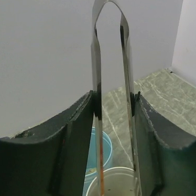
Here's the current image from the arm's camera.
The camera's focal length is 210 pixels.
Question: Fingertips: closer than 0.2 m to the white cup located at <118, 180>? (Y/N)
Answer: N

